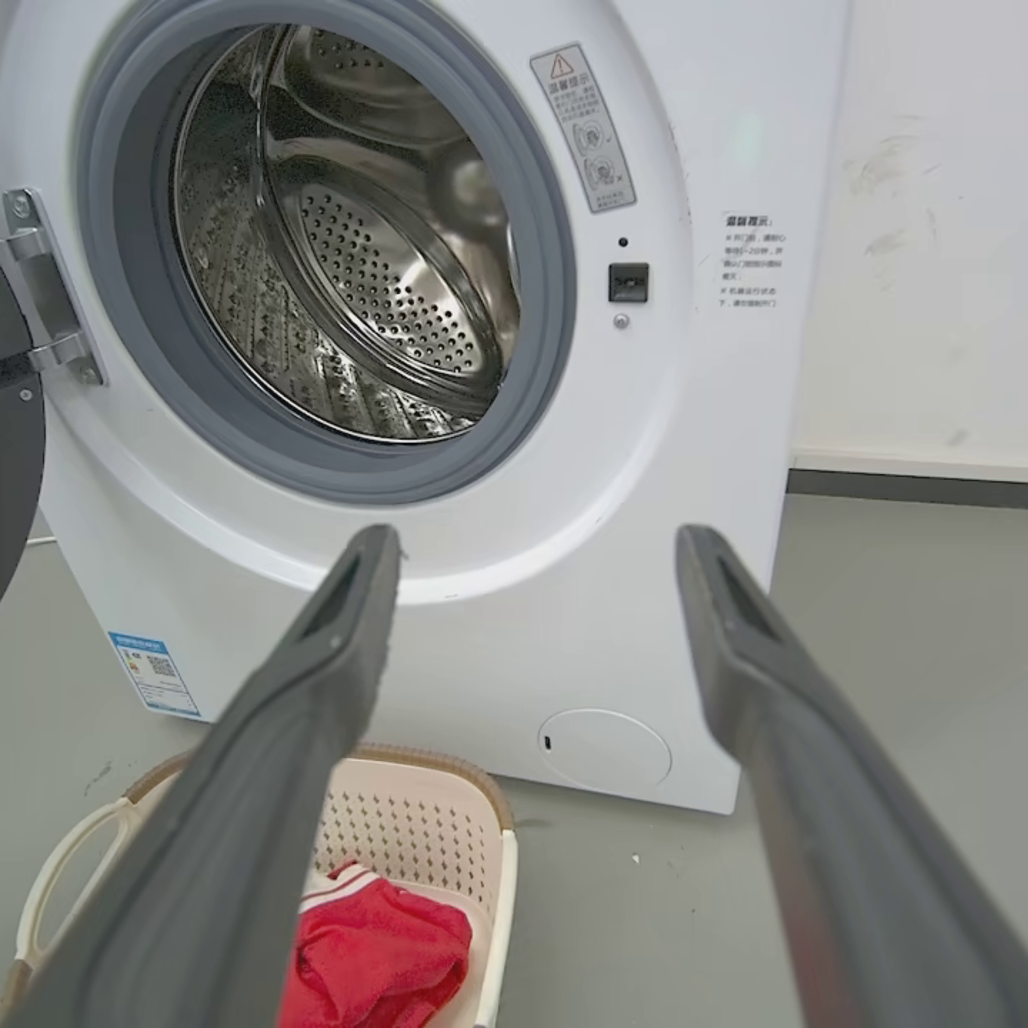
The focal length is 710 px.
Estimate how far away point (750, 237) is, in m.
0.35
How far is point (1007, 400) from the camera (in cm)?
92.4
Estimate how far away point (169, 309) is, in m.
0.53
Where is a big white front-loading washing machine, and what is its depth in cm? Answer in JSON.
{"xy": [310, 266], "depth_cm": 84.7}
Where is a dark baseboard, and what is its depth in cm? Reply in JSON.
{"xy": [818, 483], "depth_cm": 105.4}
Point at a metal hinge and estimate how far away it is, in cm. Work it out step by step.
Pixel: (19, 252)
Opposite edges: (2, 199), (65, 367)
Span in the image = √((65 - 2)² + (367 - 199)²) = 179 px
True span ≈ 11.9 cm
Depth = focal length × true span / span in the image = 710 × 11.9 / 179 = 47.2 cm
